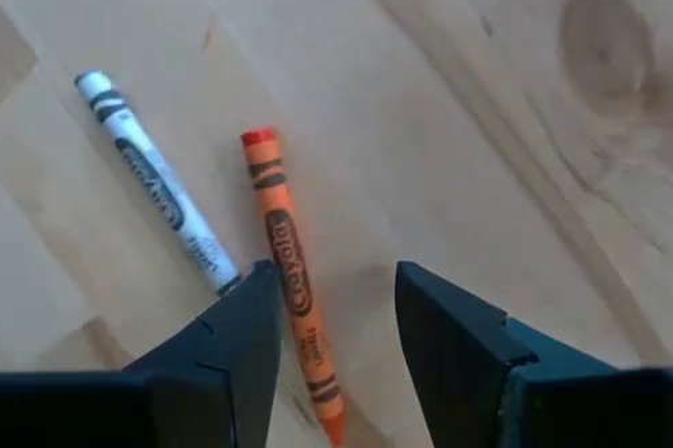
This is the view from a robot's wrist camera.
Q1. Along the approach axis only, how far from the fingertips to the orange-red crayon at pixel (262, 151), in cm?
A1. Close to 1.3 centimeters.

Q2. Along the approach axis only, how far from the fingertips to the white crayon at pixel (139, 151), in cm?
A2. Close to 2.0 centimeters.

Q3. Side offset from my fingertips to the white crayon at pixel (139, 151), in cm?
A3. About 5.5 centimeters to the left.

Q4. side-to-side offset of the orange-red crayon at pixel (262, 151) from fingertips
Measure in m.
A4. It's 0.021 meters to the left.

